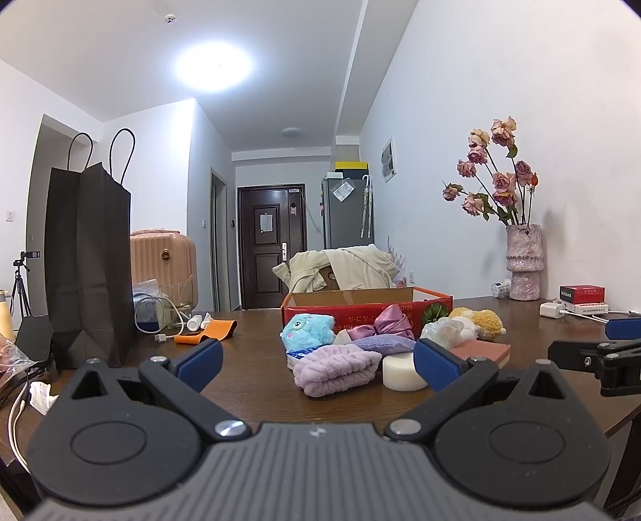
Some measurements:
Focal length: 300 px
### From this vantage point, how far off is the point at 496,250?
1.083 m.

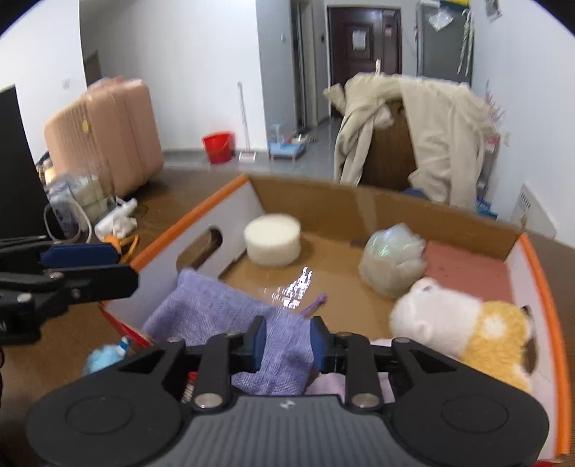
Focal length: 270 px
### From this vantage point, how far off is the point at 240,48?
1.944 m.

